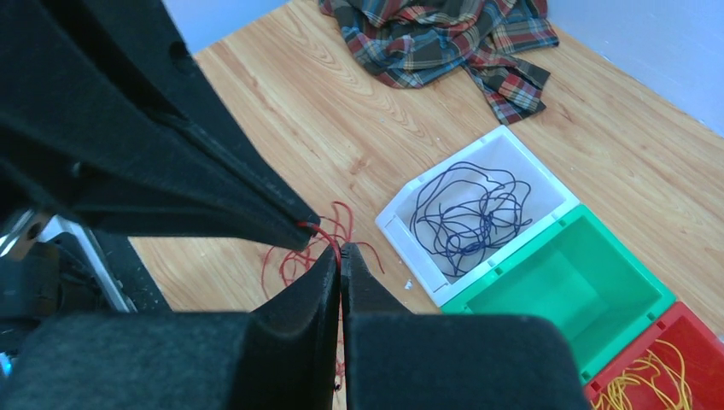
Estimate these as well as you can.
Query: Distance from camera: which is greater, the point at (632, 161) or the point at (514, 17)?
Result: point at (514, 17)
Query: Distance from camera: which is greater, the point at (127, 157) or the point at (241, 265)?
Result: point at (241, 265)
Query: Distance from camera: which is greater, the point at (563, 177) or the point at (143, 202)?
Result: point at (563, 177)
